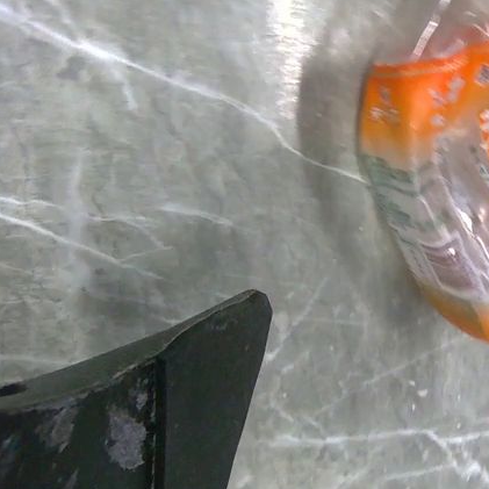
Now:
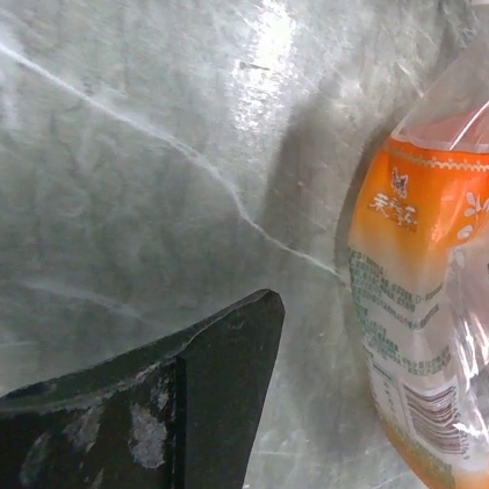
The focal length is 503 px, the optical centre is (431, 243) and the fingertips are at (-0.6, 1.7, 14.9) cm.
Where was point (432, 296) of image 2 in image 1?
[424, 171]
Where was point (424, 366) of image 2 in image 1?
[429, 224]
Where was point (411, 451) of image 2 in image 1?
[444, 303]
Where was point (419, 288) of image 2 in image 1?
[412, 166]
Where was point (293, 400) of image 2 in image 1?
[351, 280]
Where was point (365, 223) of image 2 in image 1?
[369, 132]
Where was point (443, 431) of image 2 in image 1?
[457, 274]
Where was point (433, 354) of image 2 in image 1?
[434, 214]
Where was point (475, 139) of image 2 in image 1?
[429, 50]
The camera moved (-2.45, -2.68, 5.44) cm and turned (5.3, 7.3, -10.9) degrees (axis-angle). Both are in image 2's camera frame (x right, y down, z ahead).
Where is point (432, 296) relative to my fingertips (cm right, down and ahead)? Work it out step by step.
Same point in image 1: (424, 171)
Lens distortion: small
Without the rotation = (424, 171) rotated by (-5.3, -7.3, 10.9) degrees = (370, 211)
Parallax in y = 211 - 296 = -85 px
Pixels from centre = 211 - 243 = -32 px
Depth = (focal length * move down - pixels from centre * move ahead) / parallax = (503 * (-2.68) - (-32) * 5.44) / (-85) = (-1348.04 - (-174.08)) / (-85) = -1173.96 / (-85) = 13.8 cm
Right of the camera = (x - centre x) * depth / focal length = (432 - 431) * 13.8 / 503 = 0.0 cm
Down from the camera = (y - centre y) * depth / focal length = (296 - 243) * 13.8 / 503 = 1.5 cm
From the fingertips = (right, down, depth) - fingertips = (0.0, 1.5, 13.8) - (-0.6, 1.7, 14.9) = (0.6, -0.2, -1.1) cm
Between the fingers? yes
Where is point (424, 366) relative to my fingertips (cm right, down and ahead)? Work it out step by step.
Same point in image 1: (429, 224)
Lens distortion: small
Without the rotation = (429, 224) rotated by (-5.3, -7.3, 10.9) degrees = (364, 264)
Parallax in y = 264 - 366 = -102 px
Pixels from centre = 264 - 243 = 21 px
Depth = (focal length * move down - pixels from centre * move ahead) / parallax = (503 * (-2.68) - 21 * 5.44) / (-102) = (-1348.04 - 114.24) / (-102) = -1462.28 / (-102) = 14.3 cm
Right of the camera = (x - centre x) * depth / focal length = (424 - 431) * 14.3 / 503 = -0.2 cm
Down from the camera = (y - centre y) * depth / focal length = (366 - 243) * 14.3 / 503 = 3.5 cm
From the fingertips = (right, down, depth) - fingertips = (-0.2, 3.5, 14.3) - (-0.6, 1.7, 14.9) = (0.4, 1.8, -0.6) cm
Between the fingers? yes
